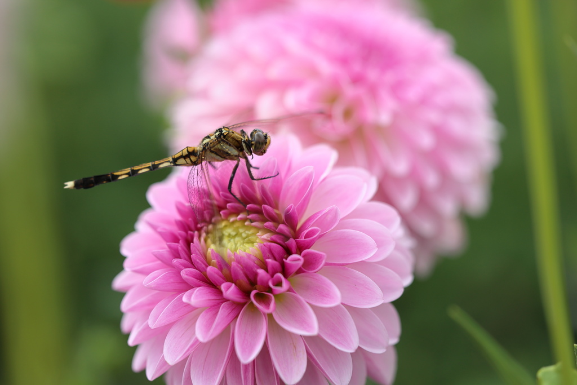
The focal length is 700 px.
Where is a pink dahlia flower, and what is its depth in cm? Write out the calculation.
Position in the image: (362, 105)
Edge pixels: (214, 36), (491, 168)
Apparent span = sqrt((491 - 214)^2 + (168 - 36)^2) = 307 px
Physical span ≈ 7.3 cm
Depth = focal length * physical span / apparent span = 700 * 7.3 / 307 = 16.6 cm
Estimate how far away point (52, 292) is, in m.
0.213
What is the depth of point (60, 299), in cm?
21.5
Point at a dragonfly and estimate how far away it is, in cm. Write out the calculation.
Position in the image: (199, 158)
Edge pixels: (64, 187), (270, 142)
Apparent span = sqrt((270 - 64)^2 + (187 - 142)^2) = 211 px
Physical span ≈ 4.0 cm
Depth = focal length * physical span / apparent span = 700 * 4.0 / 211 = 13.3 cm
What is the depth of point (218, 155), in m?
0.133
